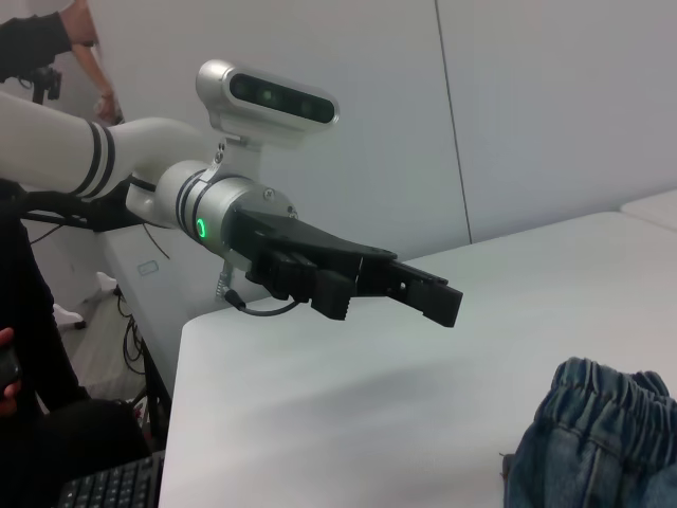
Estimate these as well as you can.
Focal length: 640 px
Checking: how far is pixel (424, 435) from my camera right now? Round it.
Pixel (424, 435) sits about 48 cm away.
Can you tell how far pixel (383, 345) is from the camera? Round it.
That's 63 cm.
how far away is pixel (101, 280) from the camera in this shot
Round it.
Maybe 275 cm.
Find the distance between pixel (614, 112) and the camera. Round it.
Approximately 83 cm.
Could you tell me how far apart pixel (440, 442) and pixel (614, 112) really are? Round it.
Close to 56 cm.
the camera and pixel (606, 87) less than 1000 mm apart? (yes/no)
Yes.
